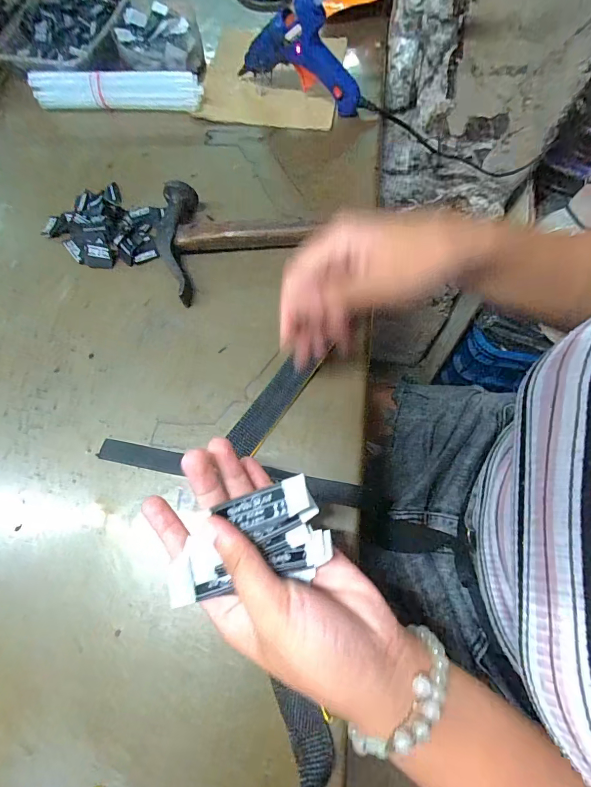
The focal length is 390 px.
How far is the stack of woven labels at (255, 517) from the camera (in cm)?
20.5
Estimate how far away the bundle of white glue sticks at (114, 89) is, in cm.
42.8
